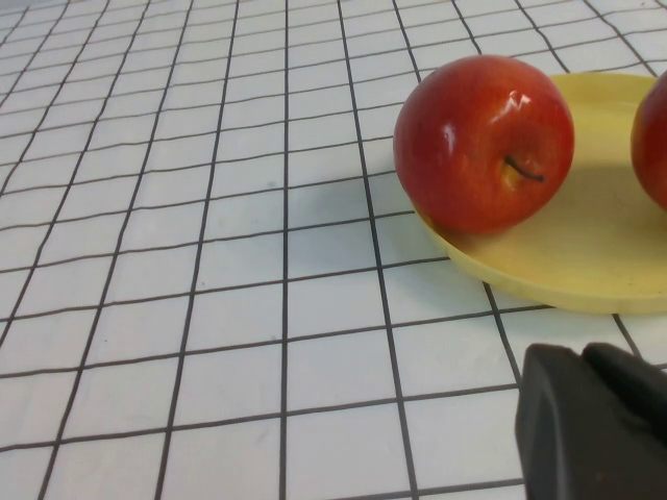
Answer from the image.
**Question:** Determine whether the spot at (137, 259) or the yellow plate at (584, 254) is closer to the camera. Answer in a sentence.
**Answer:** The yellow plate at (584, 254) is closer to the camera.

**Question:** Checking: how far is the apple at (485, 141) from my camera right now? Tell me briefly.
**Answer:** 0.267 m, roughly.

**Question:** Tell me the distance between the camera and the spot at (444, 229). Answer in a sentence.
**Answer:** Its depth is about 0.322 m.

